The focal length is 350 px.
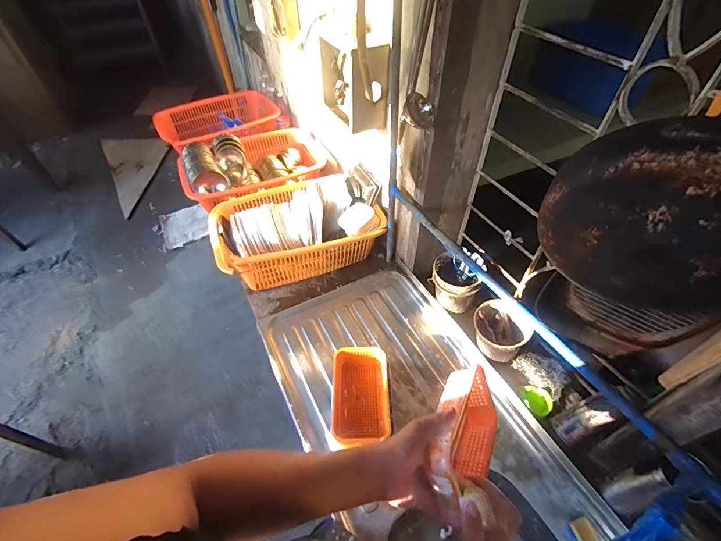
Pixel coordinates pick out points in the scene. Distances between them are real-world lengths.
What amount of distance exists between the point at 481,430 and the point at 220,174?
113.1cm

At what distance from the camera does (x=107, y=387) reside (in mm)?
1692

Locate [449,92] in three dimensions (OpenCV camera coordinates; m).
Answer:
(0.187, -0.375, 0.748)

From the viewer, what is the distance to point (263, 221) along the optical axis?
3.754ft

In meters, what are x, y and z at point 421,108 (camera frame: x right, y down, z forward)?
(0.128, -0.341, 0.747)

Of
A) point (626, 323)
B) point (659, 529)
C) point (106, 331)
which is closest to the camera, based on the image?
point (659, 529)

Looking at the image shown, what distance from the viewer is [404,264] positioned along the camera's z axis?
3.796ft

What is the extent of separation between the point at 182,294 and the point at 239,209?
1.094m

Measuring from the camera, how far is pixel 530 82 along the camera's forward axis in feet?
6.197

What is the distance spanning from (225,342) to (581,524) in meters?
1.585

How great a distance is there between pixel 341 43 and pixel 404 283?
0.699 m

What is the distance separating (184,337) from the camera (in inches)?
72.65

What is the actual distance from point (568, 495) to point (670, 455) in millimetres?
306

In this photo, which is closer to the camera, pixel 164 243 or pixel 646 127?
pixel 646 127

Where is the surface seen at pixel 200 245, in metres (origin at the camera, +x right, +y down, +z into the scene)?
(-1.001, -0.154, 2.216)

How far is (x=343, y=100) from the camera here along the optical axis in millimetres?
1010

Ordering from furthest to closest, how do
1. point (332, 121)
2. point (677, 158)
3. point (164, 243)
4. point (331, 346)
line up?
point (164, 243) → point (332, 121) → point (331, 346) → point (677, 158)

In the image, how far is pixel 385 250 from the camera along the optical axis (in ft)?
3.974

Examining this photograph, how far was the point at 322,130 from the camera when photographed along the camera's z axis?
64.13 inches

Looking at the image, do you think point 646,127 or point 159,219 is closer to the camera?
point 646,127

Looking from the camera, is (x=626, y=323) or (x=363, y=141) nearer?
(x=626, y=323)

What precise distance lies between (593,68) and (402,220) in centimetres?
145.5

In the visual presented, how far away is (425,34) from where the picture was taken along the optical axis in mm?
697
